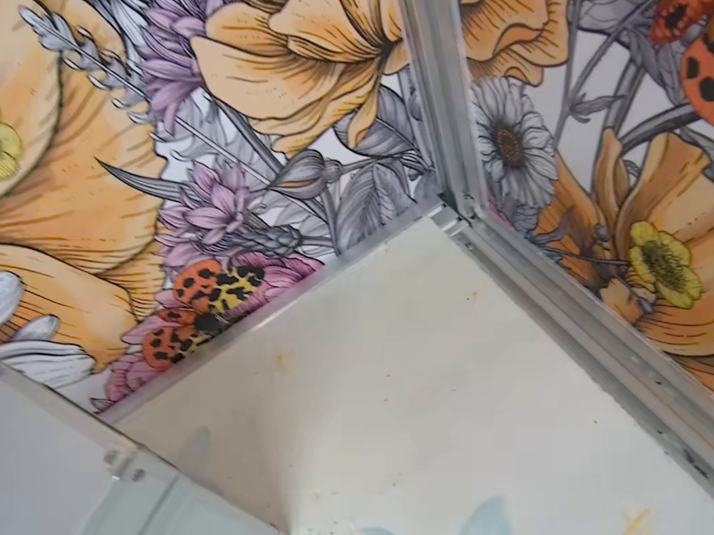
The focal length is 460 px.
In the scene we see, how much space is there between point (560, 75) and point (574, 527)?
28.3 centimetres

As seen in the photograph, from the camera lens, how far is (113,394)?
1.603ft

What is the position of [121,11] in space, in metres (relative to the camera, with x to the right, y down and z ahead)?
(-0.163, -0.164, 0.341)

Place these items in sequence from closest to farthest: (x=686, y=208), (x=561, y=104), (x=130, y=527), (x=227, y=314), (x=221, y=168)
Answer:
(x=130, y=527) < (x=686, y=208) < (x=561, y=104) < (x=221, y=168) < (x=227, y=314)

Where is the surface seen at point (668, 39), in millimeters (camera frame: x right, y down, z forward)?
(161, -109, 240)

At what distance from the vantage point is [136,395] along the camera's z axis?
48.7cm

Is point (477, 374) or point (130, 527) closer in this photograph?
point (130, 527)

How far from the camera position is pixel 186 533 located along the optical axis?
0.237m

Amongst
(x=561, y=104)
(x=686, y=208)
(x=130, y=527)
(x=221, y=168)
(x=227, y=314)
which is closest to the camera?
(x=130, y=527)

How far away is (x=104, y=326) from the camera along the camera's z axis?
0.448 m

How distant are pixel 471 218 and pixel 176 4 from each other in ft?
1.026

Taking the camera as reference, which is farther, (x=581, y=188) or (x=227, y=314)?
(x=227, y=314)

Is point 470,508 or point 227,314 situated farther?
point 227,314

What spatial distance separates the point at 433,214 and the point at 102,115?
31.5cm

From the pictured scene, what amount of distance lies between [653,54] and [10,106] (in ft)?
1.351

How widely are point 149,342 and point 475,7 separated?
1.373ft

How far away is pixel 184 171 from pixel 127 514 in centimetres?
27.6

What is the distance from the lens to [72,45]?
0.338m

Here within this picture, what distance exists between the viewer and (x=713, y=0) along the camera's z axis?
21.3 centimetres

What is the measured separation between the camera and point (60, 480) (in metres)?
0.218

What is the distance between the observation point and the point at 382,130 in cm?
48.2

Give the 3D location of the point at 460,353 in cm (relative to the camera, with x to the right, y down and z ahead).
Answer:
(8.9, 7.0, 38.0)

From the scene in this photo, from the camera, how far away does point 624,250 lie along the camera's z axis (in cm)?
34.5
